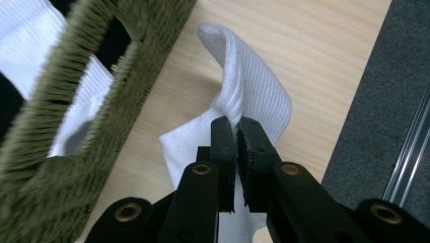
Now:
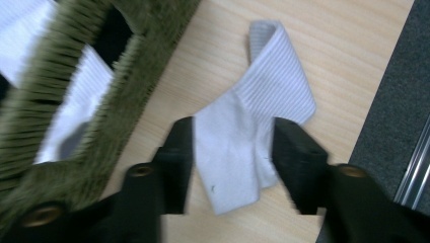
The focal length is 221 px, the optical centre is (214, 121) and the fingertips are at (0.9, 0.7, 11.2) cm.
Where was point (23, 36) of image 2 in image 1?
[27, 42]
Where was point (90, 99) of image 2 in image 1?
[91, 100]
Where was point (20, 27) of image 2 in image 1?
[23, 33]
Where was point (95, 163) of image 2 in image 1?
[97, 159]
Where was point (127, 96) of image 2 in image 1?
[126, 97]
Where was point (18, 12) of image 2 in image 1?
[21, 19]
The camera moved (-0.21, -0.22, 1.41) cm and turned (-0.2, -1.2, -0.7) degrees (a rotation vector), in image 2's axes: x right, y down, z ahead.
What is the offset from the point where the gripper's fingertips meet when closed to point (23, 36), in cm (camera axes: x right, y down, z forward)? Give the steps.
In image 1: (27, 42)
Lens distortion: small, but the point shifts too little to triangulate reliably
Depth ≈ 17.2 cm
Right of the camera = (x − centre x) × depth / focal length = (23 − 214) × 17.2 / 221 = -14.9 cm
Down from the camera = (y − centre y) × depth / focal length = (36 − 121) × 17.2 / 221 = -6.6 cm
From the fingertips = (right, down, depth) − fingertips = (-14.9, -6.6, 17.2) − (0.9, 0.7, 11.2) = (-15.8, -7.3, 6.0) cm
Between the fingers? no
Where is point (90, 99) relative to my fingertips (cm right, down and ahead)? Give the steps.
In image 1: (91, 100)
Lens distortion: small
With the camera's turn undone = (91, 100) rotated by (0.2, 1.2, 0.7) degrees = (97, 98)
Parallax in x = 97 − 90 = 7 px, too small to triangulate
Depth ≈ 17.7 cm
Right of the camera = (x − centre x) × depth / focal length = (90 − 214) × 17.7 / 221 = -9.9 cm
Down from the camera = (y − centre y) × depth / focal length = (99 − 121) × 17.7 / 221 = -1.8 cm
From the fingertips = (right, down, depth) − fingertips = (-9.9, -1.8, 17.7) − (0.9, 0.7, 11.2) = (-10.8, -2.5, 6.5) cm
Between the fingers? no
